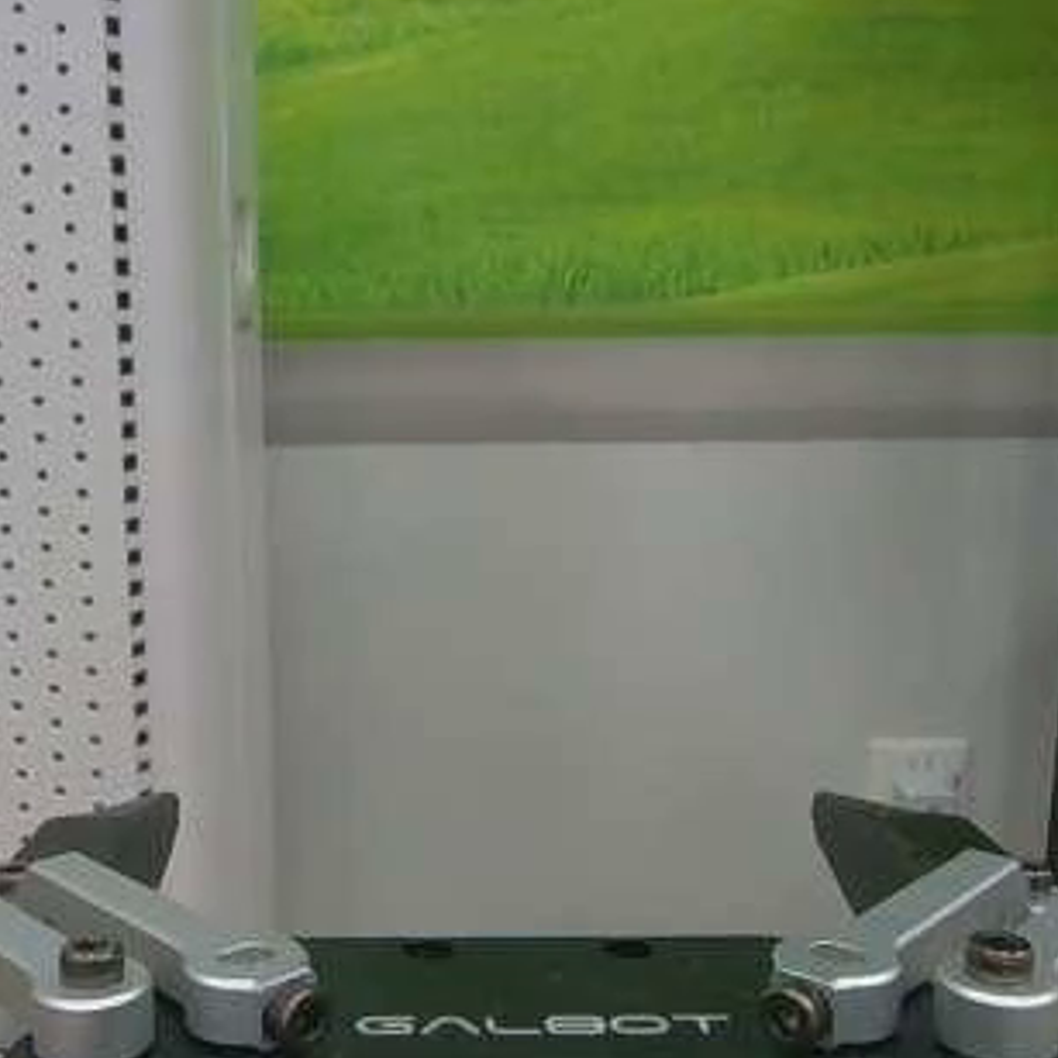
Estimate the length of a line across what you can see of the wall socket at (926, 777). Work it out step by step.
Physical span ≈ 8.6 cm
Endpoints: (870, 777), (970, 777)
Span in pixels = 970 - 870 = 100 px
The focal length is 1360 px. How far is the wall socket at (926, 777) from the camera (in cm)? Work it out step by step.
Depth = focal length * physical span / span in pixels = 1360 * 8.6 / 100 = 117.0 cm
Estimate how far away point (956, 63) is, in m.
1.049
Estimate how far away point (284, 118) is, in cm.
106.4
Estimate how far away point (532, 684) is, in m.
1.156
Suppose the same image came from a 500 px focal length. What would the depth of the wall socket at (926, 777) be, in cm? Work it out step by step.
Depth = focal length * physical span / span in pixels = 500 * 8.6 / 100 = 43.0 cm
